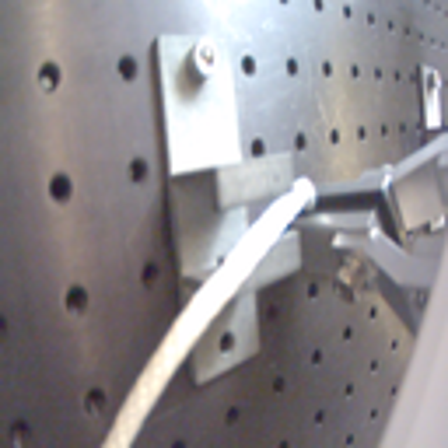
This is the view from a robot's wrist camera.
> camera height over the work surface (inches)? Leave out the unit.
4.0
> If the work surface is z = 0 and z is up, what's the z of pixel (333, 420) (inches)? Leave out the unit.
0.0
